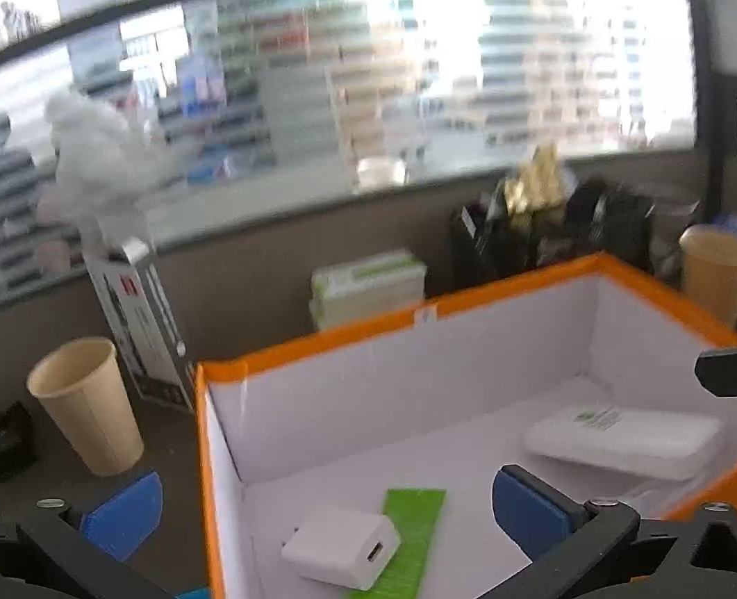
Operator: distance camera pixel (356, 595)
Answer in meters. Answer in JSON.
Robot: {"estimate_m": 0.234}
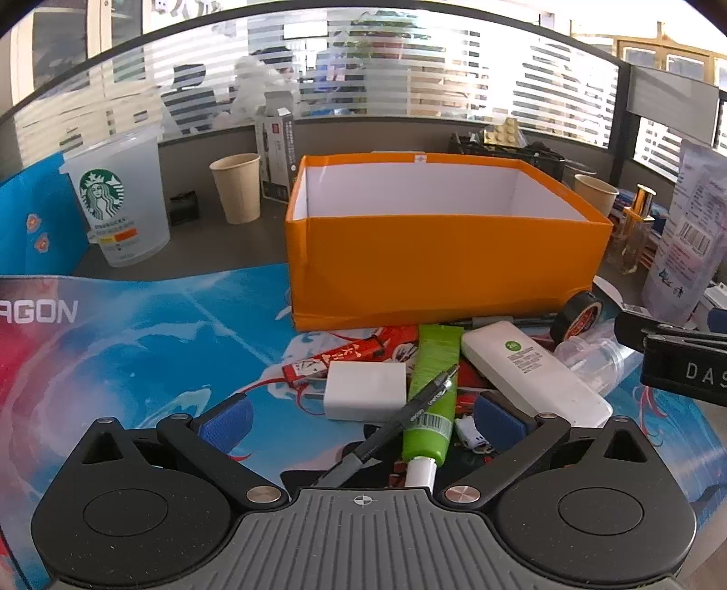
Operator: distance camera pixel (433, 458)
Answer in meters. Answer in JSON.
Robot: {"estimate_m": 0.179}
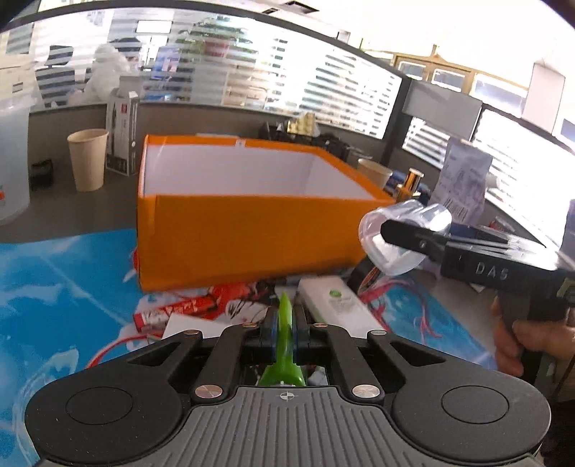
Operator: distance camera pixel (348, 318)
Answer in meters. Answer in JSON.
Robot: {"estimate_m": 0.240}
